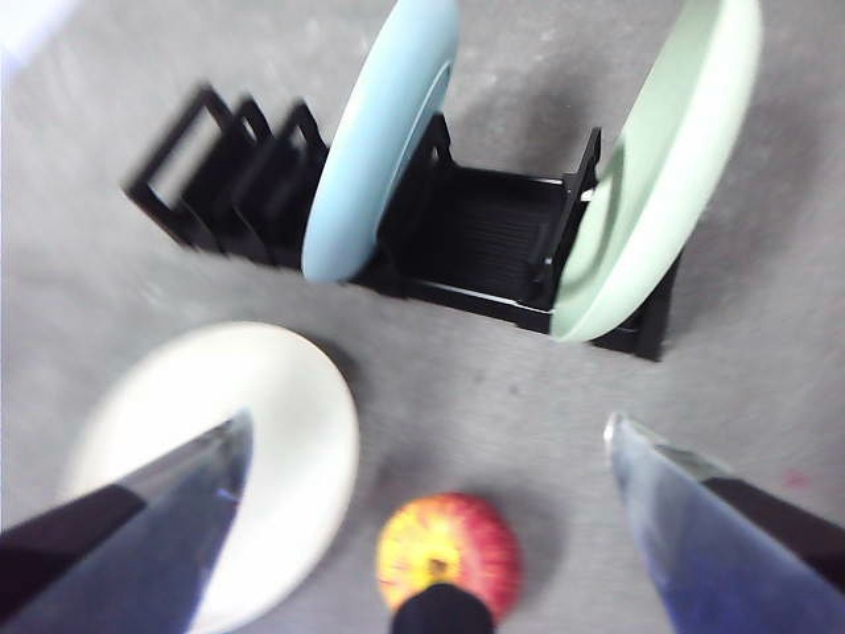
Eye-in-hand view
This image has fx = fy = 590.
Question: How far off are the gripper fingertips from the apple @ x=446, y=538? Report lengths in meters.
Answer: 0.171

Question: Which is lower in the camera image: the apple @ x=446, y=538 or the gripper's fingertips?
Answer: the apple @ x=446, y=538

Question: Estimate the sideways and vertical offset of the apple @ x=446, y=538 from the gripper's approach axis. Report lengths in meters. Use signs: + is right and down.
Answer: (0.007, 0.129)

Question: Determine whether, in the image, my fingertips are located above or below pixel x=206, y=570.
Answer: above

